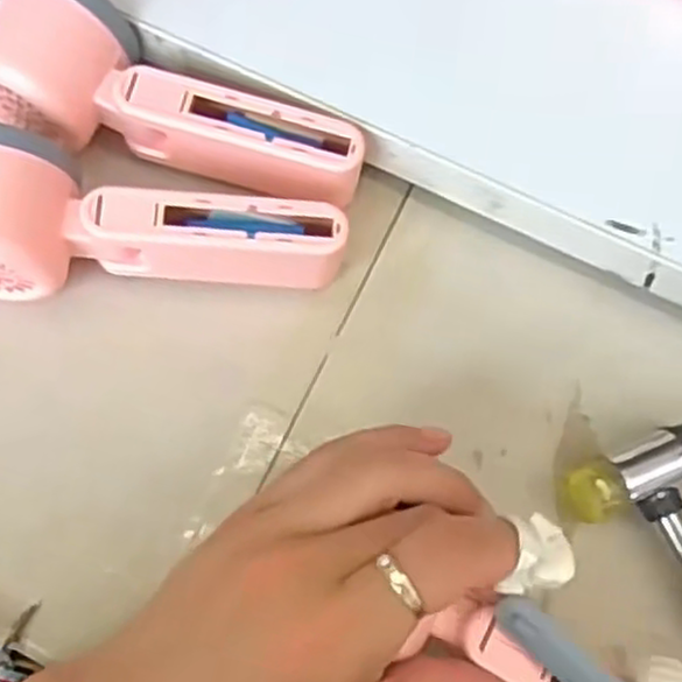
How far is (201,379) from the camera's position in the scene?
1.144 feet

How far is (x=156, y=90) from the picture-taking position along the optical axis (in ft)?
1.103

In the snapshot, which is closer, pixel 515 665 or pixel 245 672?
pixel 245 672

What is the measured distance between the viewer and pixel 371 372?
0.350 metres

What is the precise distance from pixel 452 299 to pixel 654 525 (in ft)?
0.402

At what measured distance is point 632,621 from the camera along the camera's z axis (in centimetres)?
32.1

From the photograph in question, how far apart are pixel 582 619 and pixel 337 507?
13.0 centimetres

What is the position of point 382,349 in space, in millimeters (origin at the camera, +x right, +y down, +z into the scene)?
(18, 4, 355)

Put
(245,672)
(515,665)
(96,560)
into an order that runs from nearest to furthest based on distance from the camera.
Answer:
(245,672), (515,665), (96,560)

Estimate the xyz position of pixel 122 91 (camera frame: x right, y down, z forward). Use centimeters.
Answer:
(-8.8, -10.0, 33.6)

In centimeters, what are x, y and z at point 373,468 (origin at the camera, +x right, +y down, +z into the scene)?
(1.1, 4.2, 27.3)

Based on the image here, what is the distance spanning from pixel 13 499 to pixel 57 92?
0.165m

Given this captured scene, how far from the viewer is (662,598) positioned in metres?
0.320

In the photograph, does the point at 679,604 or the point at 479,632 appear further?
the point at 679,604

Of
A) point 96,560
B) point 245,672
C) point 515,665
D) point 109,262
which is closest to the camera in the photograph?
point 245,672

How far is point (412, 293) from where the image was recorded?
1.198ft

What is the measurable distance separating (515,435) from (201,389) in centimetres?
13.3

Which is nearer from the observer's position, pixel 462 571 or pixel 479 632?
pixel 462 571

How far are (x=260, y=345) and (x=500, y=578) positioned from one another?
0.157 metres

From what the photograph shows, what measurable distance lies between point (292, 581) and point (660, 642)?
6.53 inches

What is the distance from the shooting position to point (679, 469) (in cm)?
32.4

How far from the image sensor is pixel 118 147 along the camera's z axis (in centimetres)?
36.8

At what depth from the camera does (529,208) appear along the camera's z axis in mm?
351
